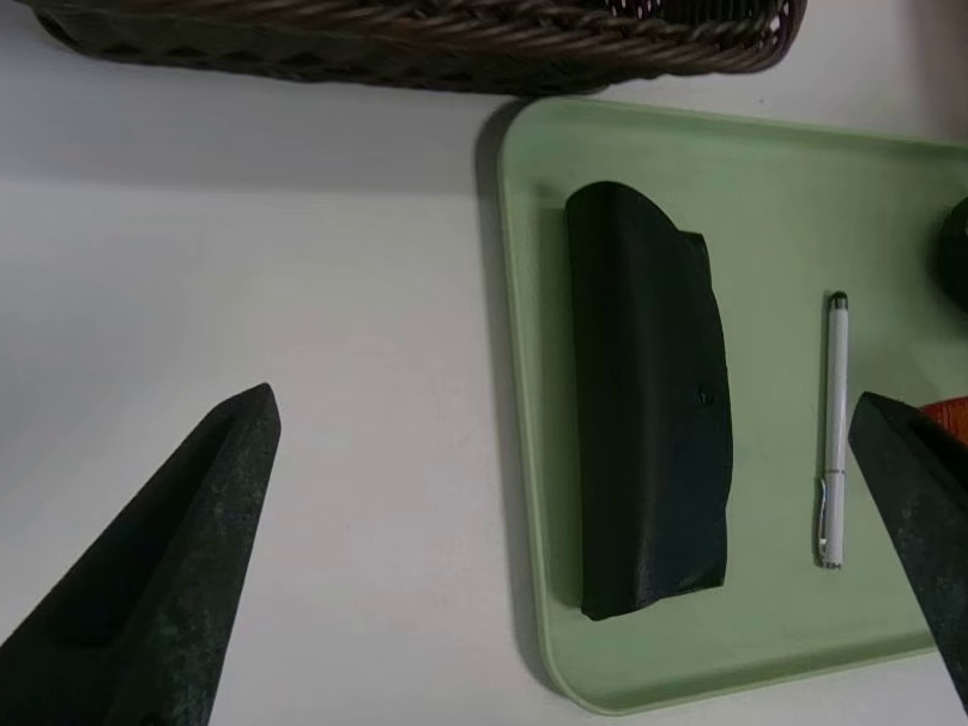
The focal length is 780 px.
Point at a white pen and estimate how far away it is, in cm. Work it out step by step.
Position in the image: (830, 525)
Endpoints: (829, 567), (838, 293)
Size in pixels = sqrt((838 - 829)^2 + (567 - 293)^2) = 274 px
Real size ≈ 13.7 cm
Depth = focal length * real size / size in pixels = 780 * 13.7 / 274 = 39.0 cm
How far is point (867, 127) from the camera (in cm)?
42.1
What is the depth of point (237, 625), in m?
0.282
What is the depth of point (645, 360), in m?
0.306
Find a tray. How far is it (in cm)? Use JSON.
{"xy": [815, 205], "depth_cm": 39.7}
